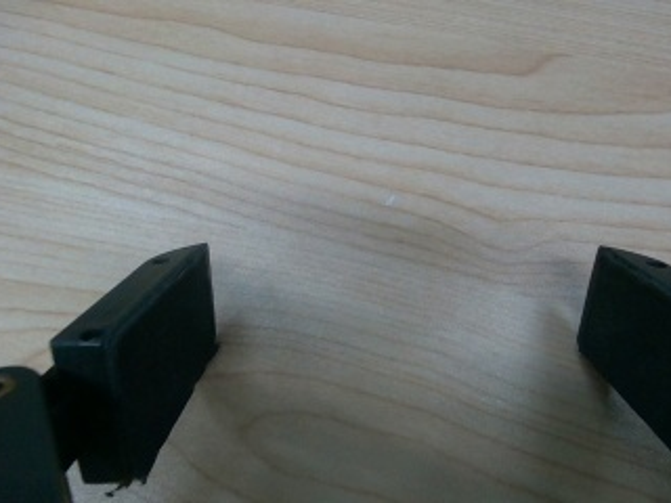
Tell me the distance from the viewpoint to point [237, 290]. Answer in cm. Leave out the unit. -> 10.8
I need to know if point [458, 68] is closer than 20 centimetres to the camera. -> yes
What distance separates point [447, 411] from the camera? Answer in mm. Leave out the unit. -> 94
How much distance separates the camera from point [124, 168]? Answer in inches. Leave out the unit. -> 4.9
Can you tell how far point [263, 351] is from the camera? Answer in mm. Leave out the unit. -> 101
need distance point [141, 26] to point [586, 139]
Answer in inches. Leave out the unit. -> 5.7
